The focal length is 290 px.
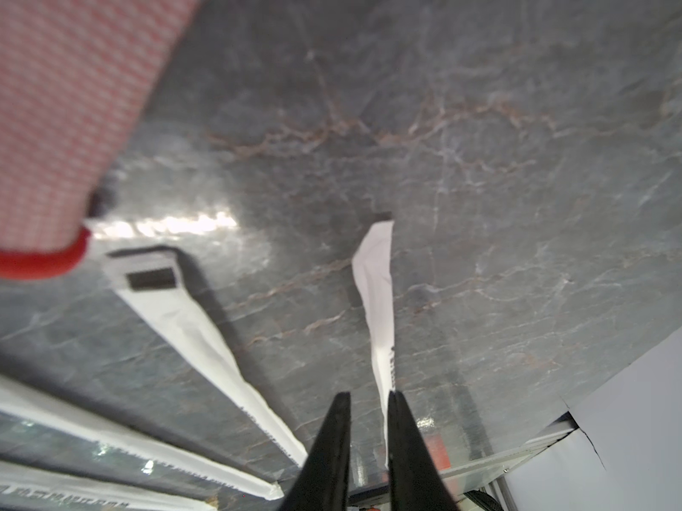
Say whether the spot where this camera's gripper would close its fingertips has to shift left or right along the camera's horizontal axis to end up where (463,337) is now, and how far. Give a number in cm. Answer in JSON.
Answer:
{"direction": "right", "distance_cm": 4.3}

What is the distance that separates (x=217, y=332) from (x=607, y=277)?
144mm

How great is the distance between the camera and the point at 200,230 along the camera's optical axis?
0.065 metres

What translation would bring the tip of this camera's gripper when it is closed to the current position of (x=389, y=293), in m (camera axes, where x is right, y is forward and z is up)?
(0.006, -0.008, 0.037)

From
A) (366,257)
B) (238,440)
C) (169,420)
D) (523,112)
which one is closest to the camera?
(523,112)

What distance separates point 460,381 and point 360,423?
0.202 feet

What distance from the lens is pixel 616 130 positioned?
6.2 cm

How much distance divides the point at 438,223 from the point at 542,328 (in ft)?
0.317

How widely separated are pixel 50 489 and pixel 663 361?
0.432m

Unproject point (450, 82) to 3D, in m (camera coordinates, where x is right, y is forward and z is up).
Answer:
(0.020, 0.051, 0.030)

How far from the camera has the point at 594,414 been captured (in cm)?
31.8

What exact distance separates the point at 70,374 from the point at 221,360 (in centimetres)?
4.3

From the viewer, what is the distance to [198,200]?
0.061 m

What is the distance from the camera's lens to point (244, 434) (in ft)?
0.488

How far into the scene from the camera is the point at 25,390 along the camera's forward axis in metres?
0.092

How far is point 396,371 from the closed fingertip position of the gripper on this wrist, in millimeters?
38

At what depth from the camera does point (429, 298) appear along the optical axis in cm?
9.6

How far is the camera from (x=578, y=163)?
67 millimetres

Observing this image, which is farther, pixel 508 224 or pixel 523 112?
pixel 508 224

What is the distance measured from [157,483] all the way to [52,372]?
0.396 ft

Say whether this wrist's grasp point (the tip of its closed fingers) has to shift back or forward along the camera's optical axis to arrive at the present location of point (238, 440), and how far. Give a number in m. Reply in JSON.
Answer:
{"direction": "forward", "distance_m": 0.057}

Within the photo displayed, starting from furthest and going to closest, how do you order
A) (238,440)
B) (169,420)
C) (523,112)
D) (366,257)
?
(238,440) → (169,420) → (366,257) → (523,112)

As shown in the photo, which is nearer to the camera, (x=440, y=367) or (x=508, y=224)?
(x=508, y=224)

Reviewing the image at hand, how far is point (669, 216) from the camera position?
87mm

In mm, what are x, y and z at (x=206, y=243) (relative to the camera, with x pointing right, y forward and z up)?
(-30, 68, 3)

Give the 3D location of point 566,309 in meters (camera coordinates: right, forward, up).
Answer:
(0.100, 0.119, -0.022)

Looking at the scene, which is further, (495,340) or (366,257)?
(495,340)
